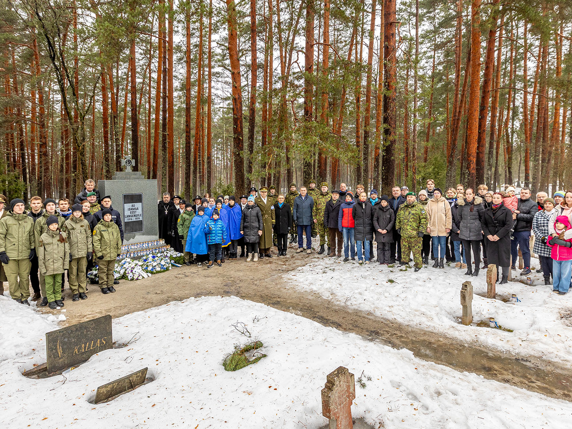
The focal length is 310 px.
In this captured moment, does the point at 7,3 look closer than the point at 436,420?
No

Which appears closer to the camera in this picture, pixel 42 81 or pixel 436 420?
pixel 436 420

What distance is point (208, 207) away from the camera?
8.89 metres

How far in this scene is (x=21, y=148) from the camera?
845 inches

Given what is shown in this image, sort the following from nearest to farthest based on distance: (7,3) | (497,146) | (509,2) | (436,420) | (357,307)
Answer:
(436,420), (357,307), (509,2), (7,3), (497,146)

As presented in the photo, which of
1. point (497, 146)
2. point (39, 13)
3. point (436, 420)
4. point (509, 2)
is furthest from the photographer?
point (497, 146)

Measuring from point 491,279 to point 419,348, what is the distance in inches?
91.7

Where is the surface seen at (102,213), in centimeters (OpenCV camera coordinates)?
(-406, -2, 729)

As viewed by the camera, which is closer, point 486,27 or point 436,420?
point 436,420

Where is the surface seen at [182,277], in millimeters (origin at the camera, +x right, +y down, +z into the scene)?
(-2517, 1565, 7899)

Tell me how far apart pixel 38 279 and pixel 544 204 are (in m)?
10.3

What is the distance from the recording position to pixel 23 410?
3.08 m

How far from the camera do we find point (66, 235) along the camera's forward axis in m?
6.06

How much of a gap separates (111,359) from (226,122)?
30601 millimetres

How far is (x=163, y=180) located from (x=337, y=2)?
27476mm

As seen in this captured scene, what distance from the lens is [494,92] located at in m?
15.8

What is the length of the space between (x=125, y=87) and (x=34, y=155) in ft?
29.9

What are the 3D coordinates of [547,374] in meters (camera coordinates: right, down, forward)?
(3.15, 1.93, 3.50)

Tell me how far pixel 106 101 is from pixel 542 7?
19.3 meters

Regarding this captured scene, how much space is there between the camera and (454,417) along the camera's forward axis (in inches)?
110

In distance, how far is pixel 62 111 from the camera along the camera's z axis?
21.8 m

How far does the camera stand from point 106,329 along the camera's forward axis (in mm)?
4365

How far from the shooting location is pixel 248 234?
364 inches
